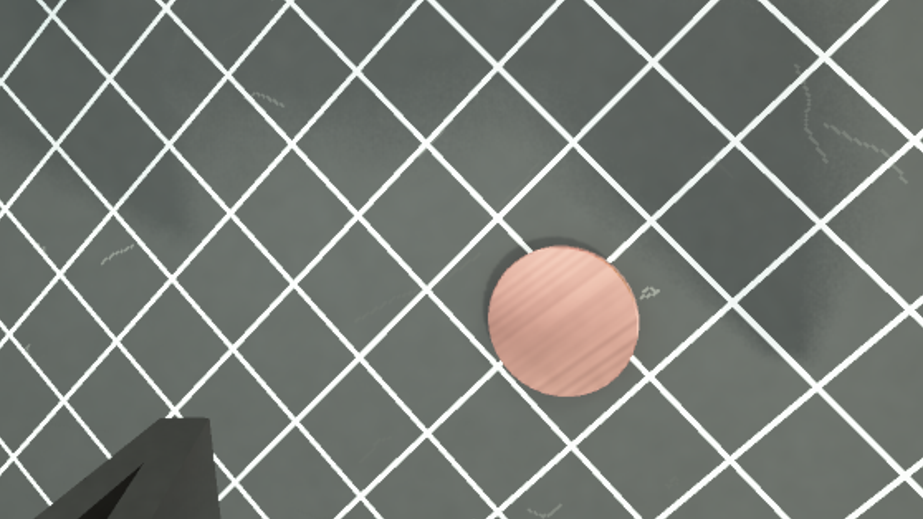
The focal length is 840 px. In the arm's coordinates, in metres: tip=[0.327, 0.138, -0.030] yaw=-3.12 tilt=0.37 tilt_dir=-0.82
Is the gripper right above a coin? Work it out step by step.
Coin: at (563, 321)
Where the gripper would land: (615, 395)
Offset right in the picture ~ -0.008 m
Offset up in the picture ~ 0.010 m
Picture right, in the arm's axes = (cos(yaw), sin(yaw)) = (cos(-3.12), sin(-3.12)) = (-1.000, -0.022)
Picture up, in the arm's axes = (-sin(yaw), cos(yaw)) = (0.022, -1.000)
Move = offset right * picture right + offset up * picture up = -0.008 * (-1.000, -0.022) + 0.010 * (0.022, -1.000) = (0.008, -0.010) m
Target = tip + move = (0.327, 0.138) + (0.008, -0.010) = (0.335, 0.128) m
Distance to move = sqrt(0.008**2 + (-0.010)**2) = 0.013 m
Lined up (within 0.02 m)? 0.013 < 0.02, so yes
